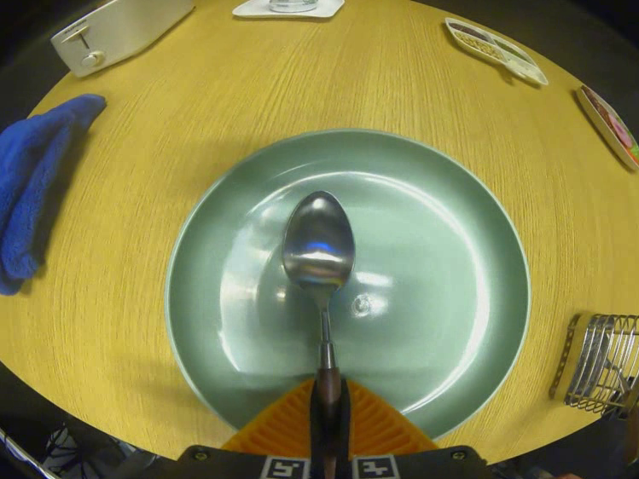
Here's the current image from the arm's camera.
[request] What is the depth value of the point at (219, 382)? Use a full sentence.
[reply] Along the camera's viewing axis, the point at (219, 382) is 12.0 cm out.
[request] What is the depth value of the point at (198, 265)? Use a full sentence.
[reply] Along the camera's viewing axis, the point at (198, 265) is 13.5 cm out.
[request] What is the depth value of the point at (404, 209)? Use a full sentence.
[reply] Along the camera's viewing axis, the point at (404, 209) is 15.7 cm out.
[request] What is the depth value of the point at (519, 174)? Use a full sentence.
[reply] Along the camera's viewing axis, the point at (519, 174) is 18.8 cm out.
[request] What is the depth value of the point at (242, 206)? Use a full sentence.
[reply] Along the camera's viewing axis, the point at (242, 206) is 14.6 cm out.
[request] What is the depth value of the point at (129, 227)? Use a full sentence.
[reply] Along the camera's viewing axis, the point at (129, 227) is 15.7 cm out.
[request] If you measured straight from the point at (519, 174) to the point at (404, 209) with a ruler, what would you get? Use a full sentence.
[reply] The distance separating the point at (519, 174) and the point at (404, 209) is roughly 13.7 cm.
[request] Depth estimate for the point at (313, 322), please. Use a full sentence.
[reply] Measured from the camera, the point at (313, 322) is 14.2 cm away.
